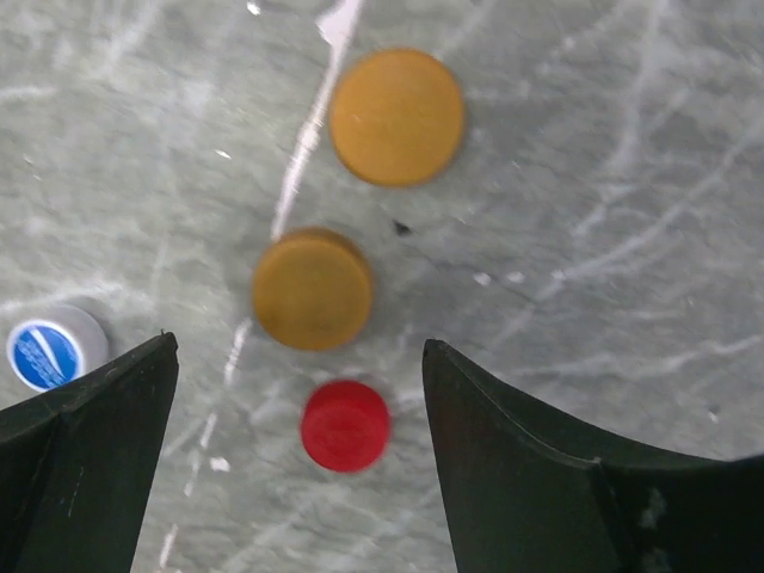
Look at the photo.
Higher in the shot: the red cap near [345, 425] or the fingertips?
the fingertips

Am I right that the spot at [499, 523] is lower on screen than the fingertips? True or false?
true

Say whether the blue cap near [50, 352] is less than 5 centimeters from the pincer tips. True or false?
false

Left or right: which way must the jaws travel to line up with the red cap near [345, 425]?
right

